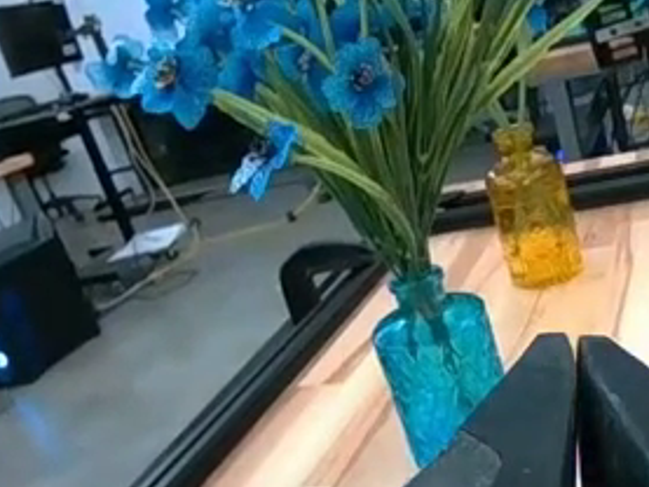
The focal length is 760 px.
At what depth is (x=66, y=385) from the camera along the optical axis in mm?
3436

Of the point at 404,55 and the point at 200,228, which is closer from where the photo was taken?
the point at 404,55

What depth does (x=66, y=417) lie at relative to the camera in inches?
122.20

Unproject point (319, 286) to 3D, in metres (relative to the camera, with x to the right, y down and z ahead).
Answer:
(-0.001, 0.042, 0.762)

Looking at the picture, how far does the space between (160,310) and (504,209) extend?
3530mm

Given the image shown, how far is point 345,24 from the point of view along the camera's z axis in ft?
1.065

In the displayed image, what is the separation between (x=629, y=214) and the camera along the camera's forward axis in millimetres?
687

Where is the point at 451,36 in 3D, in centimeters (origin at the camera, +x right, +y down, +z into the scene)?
(5.5, -9.0, 32.6)

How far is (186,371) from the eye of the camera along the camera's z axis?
3155mm

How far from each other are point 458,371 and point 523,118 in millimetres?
266

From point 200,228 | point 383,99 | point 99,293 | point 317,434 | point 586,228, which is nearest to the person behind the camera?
point 383,99

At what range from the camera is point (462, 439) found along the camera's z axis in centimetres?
7.3

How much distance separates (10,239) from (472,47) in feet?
12.327

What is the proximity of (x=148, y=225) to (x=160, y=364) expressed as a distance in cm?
217.2

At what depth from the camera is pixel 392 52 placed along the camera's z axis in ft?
1.097

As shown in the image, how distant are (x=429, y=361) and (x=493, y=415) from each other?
32.5cm

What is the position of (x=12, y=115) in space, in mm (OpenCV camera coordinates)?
(-1578, -669, 4426)

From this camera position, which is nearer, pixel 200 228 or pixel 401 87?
pixel 401 87

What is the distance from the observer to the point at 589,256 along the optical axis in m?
0.623

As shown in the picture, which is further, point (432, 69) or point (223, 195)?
point (223, 195)

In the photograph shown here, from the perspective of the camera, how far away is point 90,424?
297.8 centimetres

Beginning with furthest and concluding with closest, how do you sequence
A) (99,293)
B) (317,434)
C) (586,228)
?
(99,293)
(586,228)
(317,434)

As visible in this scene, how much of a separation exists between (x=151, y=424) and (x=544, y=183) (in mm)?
2423
